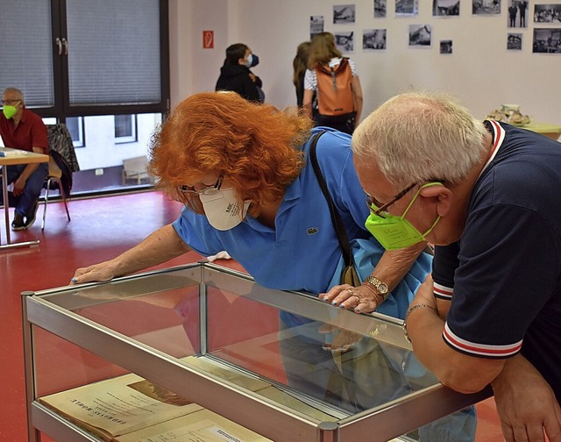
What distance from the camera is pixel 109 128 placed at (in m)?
9.66

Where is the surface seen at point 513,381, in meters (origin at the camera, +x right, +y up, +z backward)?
(0.39, -0.27, -1.32)

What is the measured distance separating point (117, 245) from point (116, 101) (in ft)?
10.4

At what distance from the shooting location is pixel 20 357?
13.4 feet

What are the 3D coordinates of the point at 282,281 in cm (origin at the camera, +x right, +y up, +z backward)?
(1, -16, -208)

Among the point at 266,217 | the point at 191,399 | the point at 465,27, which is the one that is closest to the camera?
the point at 191,399

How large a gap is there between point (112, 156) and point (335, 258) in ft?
26.2

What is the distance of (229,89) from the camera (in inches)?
339

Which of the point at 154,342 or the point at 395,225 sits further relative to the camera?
the point at 154,342

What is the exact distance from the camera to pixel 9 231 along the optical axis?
6684mm

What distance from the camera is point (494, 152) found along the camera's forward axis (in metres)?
1.28

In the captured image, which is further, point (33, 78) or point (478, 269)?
point (33, 78)

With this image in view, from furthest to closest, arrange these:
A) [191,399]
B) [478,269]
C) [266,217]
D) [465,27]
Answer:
1. [465,27]
2. [266,217]
3. [191,399]
4. [478,269]

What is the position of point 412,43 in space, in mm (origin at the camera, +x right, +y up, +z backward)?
(1366, 1838, -8234)

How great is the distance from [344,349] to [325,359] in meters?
0.05

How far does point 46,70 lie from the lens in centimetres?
884

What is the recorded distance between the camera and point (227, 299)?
220cm

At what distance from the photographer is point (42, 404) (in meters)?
1.98

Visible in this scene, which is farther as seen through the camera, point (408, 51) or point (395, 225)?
point (408, 51)

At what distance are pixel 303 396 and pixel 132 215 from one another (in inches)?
270

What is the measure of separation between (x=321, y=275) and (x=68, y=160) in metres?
6.13

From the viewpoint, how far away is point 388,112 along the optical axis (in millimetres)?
1284

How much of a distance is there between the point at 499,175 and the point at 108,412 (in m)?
1.13
